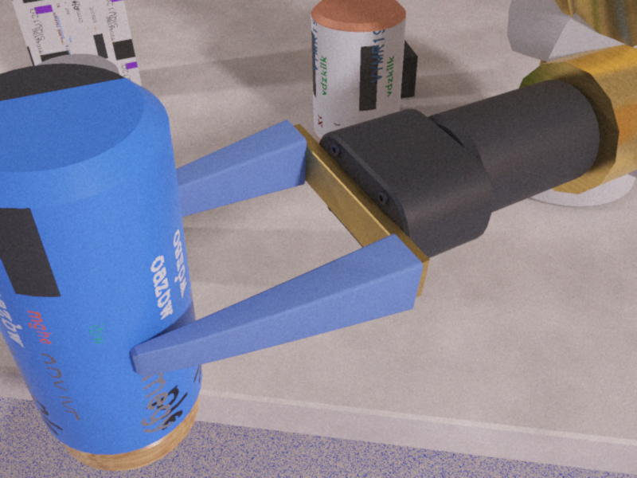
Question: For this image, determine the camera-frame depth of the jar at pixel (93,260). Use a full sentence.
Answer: The jar at pixel (93,260) lies at roughly 6.6 inches from the camera.

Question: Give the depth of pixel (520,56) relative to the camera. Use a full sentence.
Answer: The estimated depth of pixel (520,56) from the camera is 26.7 inches.

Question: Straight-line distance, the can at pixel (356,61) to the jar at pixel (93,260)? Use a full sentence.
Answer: The can at pixel (356,61) and the jar at pixel (93,260) are 14.1 inches apart.

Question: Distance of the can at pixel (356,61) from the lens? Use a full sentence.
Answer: Seen from the camera, the can at pixel (356,61) lies at a depth of 19.1 inches.

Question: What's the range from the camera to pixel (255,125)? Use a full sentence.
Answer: The z-distance from the camera to pixel (255,125) is 22.7 inches.

